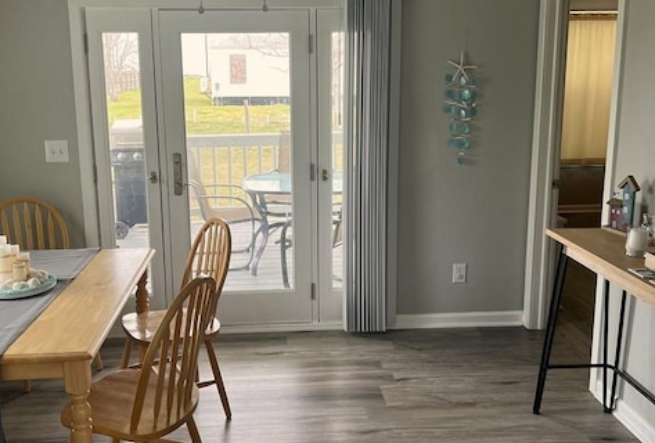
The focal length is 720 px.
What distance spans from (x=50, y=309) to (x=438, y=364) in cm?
211

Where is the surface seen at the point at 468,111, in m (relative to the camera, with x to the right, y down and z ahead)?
(0.82, -0.64, 4.15)

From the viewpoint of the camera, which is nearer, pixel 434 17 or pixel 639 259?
pixel 639 259

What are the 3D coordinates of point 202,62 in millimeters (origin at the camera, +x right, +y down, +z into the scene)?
(-698, -887, 4015)

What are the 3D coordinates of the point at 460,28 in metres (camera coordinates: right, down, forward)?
(0.76, -1.10, 4.09)

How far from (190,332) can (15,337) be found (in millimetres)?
550

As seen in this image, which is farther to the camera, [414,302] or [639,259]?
[414,302]

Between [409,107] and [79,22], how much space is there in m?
1.88

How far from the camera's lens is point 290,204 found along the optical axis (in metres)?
4.25

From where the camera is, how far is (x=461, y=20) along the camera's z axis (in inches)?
161

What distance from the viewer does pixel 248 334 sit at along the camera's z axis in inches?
170

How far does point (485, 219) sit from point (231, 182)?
1532 millimetres

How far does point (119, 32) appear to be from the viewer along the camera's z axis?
3.94m

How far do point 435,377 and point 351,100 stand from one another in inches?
62.4

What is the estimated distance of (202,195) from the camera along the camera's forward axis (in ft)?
13.7

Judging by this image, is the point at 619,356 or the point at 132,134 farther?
the point at 132,134

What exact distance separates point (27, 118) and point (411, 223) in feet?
7.46

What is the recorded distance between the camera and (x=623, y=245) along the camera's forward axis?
3.03m

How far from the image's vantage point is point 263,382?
364 centimetres

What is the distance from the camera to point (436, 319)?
14.5 feet

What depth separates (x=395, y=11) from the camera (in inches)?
156
